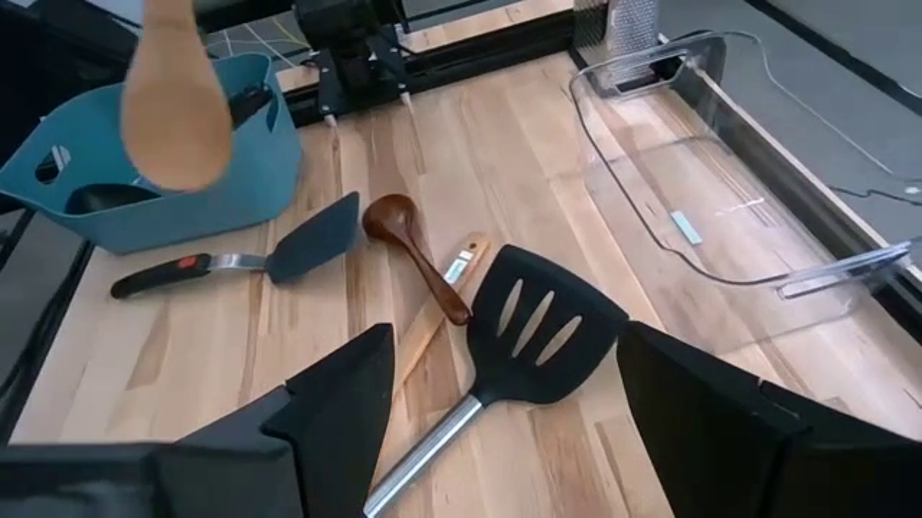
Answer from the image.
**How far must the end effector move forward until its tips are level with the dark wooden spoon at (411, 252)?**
32.4 cm.

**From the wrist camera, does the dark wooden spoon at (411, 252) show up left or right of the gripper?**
Left.

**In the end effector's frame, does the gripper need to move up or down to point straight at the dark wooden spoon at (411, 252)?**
Down.

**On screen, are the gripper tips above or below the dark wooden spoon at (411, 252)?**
Below.

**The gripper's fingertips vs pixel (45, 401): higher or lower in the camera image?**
Higher.

